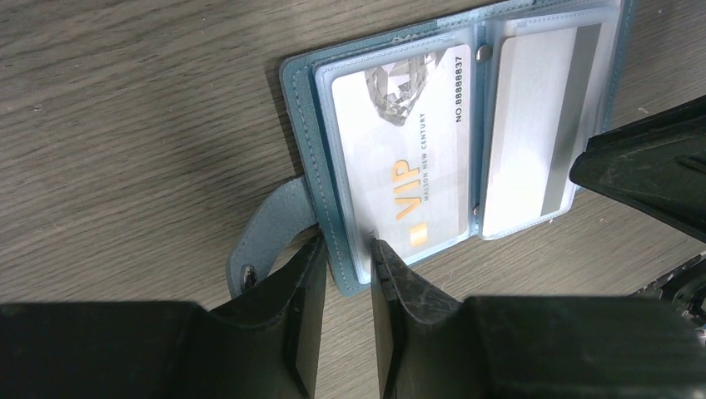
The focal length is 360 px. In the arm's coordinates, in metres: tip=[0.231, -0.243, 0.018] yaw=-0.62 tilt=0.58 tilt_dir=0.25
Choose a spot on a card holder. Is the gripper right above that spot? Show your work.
Card holder: at (437, 162)
Going straight down, the gripper lands at: (345, 244)
Error right in the image ~ 0.038 m
Error up in the image ~ 0.033 m
Image right, in the arm's axes = (cos(yaw), sin(yaw)) = (cos(-0.62), sin(-0.62)) = (0.814, -0.581)
Image up, in the arm's axes = (-sin(yaw), cos(yaw)) = (0.581, 0.814)
Move = error right * image right + error up * image up = 0.038 * (0.814, -0.581) + 0.033 * (0.581, 0.814) = (0.050, 0.005) m
Goal = tip + move = (0.231, -0.243) + (0.050, 0.005) = (0.281, -0.238) m
Distance to move = sqrt(0.050**2 + 0.005**2) = 0.050 m
Lined up (within 0.02 m)? 0.050 >= 0.02, so no
